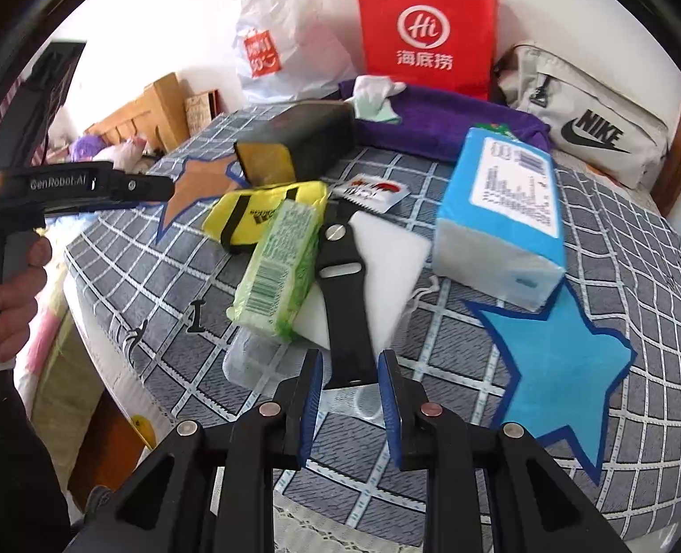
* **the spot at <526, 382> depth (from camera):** 13 centimeters
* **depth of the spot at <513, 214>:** 14 centimeters
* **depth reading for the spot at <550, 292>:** 14 centimeters
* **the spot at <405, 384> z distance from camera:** 9 centimeters
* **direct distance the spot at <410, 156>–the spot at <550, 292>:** 22 centimeters
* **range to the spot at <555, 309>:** 16 centimeters
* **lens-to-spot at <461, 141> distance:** 24 centimeters
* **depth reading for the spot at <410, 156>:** 29 centimeters
